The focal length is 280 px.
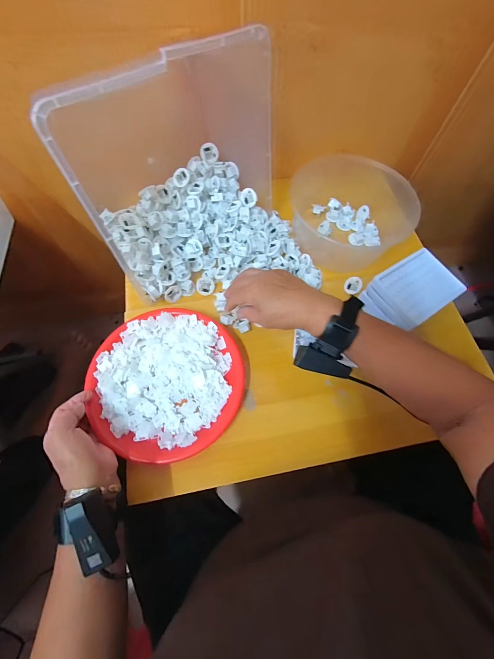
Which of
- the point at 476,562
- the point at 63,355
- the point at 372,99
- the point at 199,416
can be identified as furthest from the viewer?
the point at 63,355

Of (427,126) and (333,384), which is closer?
(333,384)

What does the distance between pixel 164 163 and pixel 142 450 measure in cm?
50.7

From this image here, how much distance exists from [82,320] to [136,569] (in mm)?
670

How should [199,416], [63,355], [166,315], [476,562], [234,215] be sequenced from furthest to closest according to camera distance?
1. [63,355]
2. [234,215]
3. [166,315]
4. [199,416]
5. [476,562]

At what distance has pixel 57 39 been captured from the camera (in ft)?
1.388

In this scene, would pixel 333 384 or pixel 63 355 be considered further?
pixel 63 355

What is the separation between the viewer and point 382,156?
705mm

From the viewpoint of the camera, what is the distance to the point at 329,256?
55.2cm

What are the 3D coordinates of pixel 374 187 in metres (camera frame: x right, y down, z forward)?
(0.291, -0.324, 0.649)

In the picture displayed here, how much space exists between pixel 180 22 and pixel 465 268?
1285 mm

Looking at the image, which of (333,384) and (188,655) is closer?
(188,655)

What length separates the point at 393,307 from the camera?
17.63 inches

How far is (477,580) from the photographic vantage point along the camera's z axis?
18.5 centimetres

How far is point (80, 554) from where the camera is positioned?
0.865ft

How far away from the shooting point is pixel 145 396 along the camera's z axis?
426 mm

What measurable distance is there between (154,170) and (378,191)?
1.605ft

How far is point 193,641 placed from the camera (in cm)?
20.9

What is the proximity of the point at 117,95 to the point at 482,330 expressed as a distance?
1338mm

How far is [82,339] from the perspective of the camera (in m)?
0.856

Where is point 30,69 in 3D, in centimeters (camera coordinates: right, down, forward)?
(-32.8, -39.4, 43.2)

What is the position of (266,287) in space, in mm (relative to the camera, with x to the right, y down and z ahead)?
(25, -54, 362)

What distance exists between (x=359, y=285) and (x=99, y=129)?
0.513 m
